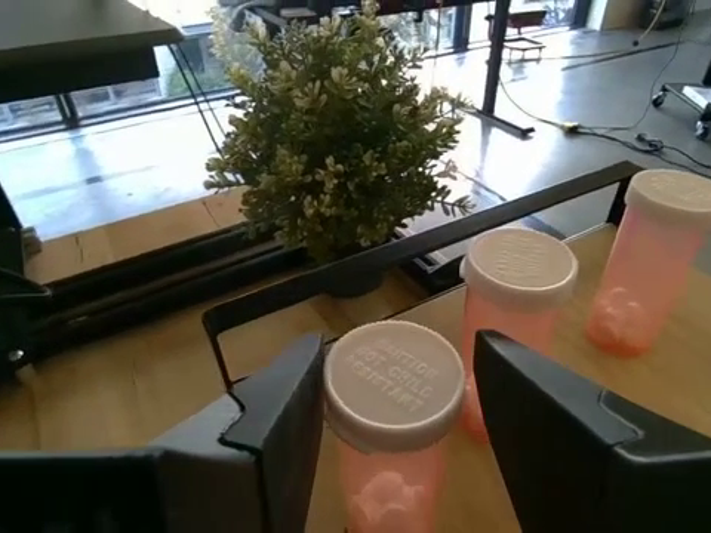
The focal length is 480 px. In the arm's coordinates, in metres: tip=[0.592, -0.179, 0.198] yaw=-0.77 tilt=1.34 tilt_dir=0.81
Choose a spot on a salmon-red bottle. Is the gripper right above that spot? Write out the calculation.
Salmon-red bottle: pixel (388, 422)
Spot straight below the gripper: (408, 347)
Offset right in the image ≈ -0.006 m
Offset up in the image ≈ -0.025 m
Image right, in the arm's axes = (cos(yaw), sin(yaw)) = (cos(-0.77), sin(-0.77)) = (0.718, -0.696)
Image up, in the arm's axes = (-sin(yaw), cos(yaw)) = (0.696, 0.718)
Move = offset right × image right + offset up × image up = -0.006 × (0.718, -0.696) + (-0.025) × (0.696, 0.718) = (-0.022, -0.014) m
Target = tip + move = (0.592, -0.179) + (-0.022, -0.014) = (0.570, -0.193) m
Distance to move = √((-0.022)² + (-0.014)²) = 0.026 m
Lined up (within 0.02 m)? 0.026 ≥ 0.02, so no
